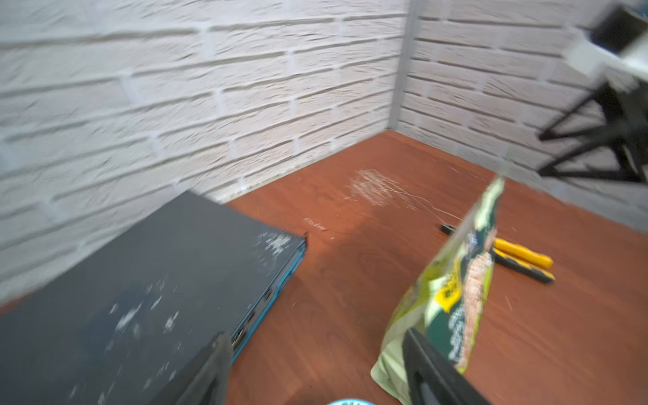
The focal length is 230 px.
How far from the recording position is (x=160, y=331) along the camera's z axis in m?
0.278

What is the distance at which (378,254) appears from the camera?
1.346 feet

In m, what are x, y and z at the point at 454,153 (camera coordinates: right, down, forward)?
(0.435, -0.166, 0.730)

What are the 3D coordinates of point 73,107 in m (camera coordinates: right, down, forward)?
(-0.356, -0.139, 0.329)

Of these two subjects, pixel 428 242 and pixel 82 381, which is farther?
pixel 428 242

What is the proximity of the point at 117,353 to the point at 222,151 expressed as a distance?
14.31 inches

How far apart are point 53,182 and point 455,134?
92.4cm

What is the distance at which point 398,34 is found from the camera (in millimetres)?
688

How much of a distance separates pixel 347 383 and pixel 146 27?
1.779 ft

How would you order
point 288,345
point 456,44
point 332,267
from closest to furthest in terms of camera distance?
1. point 288,345
2. point 332,267
3. point 456,44

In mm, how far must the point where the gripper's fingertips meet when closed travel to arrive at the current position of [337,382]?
235

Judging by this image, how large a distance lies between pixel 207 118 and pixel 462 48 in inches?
26.48

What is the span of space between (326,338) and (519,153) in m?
0.679

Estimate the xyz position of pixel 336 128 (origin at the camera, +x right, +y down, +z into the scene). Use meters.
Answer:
(0.052, -0.228, 0.688)

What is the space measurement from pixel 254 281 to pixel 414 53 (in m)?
0.767

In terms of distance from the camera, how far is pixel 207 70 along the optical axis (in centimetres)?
41.5

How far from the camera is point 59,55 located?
11.82 inches

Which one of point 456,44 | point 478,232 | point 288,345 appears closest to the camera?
point 478,232

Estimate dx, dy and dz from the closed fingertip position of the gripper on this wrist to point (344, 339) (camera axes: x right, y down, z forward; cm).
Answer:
(3.4, 11.6, 21.6)

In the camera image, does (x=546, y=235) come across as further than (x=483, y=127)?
No

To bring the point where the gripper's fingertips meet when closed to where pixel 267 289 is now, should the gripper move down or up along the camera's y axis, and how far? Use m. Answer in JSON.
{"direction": "down", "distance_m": 0.054}

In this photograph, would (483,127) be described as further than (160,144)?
Yes

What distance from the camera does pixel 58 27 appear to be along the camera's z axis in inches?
11.37

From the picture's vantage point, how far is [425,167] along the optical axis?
62.2 cm

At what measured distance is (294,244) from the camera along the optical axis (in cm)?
37.1

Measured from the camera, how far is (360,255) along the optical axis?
0.409 metres

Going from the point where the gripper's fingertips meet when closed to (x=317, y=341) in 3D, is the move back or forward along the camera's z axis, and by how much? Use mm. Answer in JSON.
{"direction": "forward", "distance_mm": 214}
